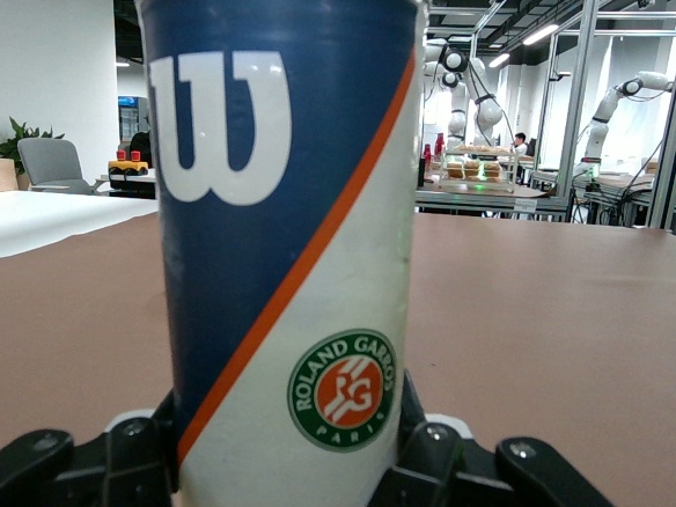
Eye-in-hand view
**Is the fingertip distance to the blue-and-white Wilson can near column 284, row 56 shorter than 300 millimeters? Answer yes or no.**
Yes.

